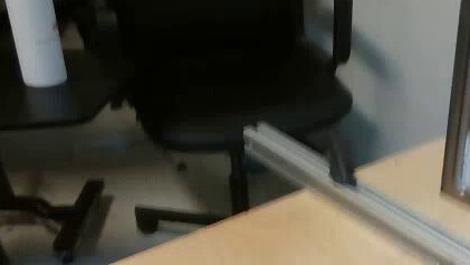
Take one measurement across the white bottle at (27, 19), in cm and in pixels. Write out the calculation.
Real size ≈ 7.1 cm
Endpoints: (10, 23), (55, 14)
Size in the image = sqrt((55 - 10)^2 + (23 - 14)^2) = 46 px
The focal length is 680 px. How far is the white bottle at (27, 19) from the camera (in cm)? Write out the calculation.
Distance from the camera = focal length * real size / size in the image = 680 * 7.1 / 46 = 105.0 cm
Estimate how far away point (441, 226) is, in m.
0.634
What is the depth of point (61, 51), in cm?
117.8
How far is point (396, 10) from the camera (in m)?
1.703
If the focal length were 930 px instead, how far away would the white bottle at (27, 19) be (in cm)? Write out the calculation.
Distance from the camera = focal length * real size / size in the image = 930 * 7.1 / 46 = 143.5 cm
